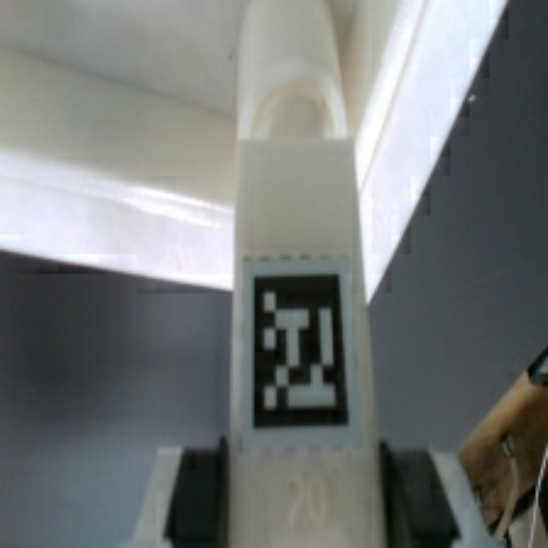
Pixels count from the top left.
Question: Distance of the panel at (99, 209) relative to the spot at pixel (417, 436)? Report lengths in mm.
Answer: Around 246 mm

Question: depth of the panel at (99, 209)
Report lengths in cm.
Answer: Around 12.5 cm

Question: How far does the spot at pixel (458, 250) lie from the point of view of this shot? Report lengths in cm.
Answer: Around 19.4 cm

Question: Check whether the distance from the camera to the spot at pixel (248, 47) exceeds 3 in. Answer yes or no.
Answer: Yes

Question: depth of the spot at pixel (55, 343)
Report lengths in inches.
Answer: Around 8.1 in

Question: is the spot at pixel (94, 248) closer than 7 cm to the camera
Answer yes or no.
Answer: No

